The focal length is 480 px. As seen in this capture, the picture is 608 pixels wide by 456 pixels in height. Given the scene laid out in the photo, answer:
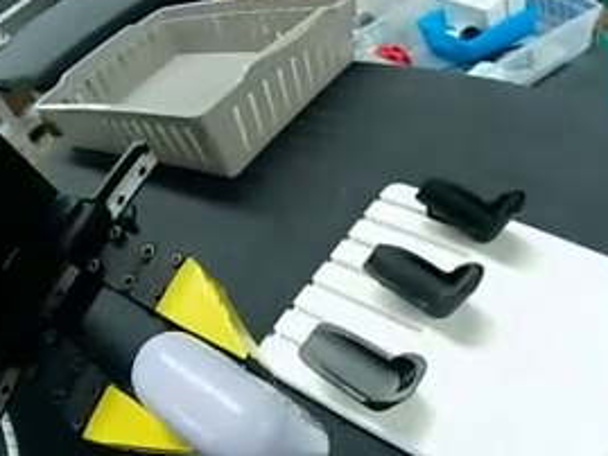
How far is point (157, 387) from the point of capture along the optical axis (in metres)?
0.106

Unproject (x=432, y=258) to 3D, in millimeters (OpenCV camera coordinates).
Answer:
(79, 18, 284)

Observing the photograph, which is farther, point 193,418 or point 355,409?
point 355,409

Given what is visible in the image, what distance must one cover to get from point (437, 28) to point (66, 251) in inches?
27.61

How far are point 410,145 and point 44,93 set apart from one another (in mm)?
1049

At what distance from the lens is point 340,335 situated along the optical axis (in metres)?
0.234

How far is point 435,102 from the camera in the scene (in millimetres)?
414

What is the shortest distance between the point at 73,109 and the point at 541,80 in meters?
0.615

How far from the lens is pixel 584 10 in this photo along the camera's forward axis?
59.9 cm

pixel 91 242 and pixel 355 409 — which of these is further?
pixel 355 409

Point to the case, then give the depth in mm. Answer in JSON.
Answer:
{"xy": [231, 411], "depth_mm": 98}

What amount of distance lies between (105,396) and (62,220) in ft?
0.238

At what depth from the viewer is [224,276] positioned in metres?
0.334

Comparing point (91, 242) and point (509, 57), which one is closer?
point (91, 242)

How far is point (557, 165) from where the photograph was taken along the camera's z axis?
32.2 centimetres

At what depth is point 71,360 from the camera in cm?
14.4

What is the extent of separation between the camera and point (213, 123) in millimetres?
364

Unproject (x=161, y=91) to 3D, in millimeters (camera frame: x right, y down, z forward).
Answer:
(-190, -185, 599)
